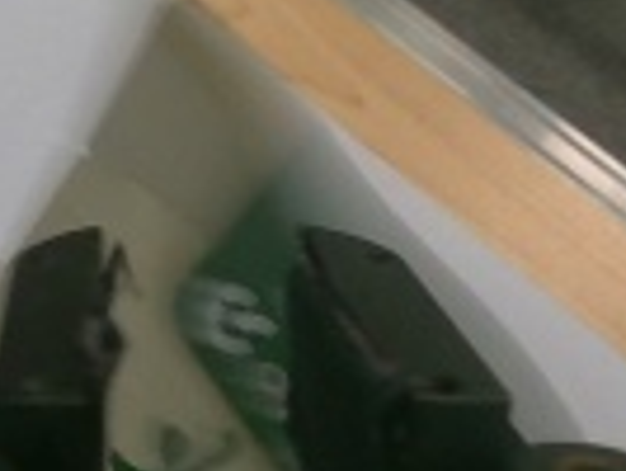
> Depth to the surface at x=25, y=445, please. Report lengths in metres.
0.073m
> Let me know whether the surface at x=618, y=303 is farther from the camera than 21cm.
Yep
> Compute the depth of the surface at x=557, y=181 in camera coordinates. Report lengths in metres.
0.390m
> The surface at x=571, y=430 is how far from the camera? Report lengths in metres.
0.327m
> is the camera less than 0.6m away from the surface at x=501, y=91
Nope
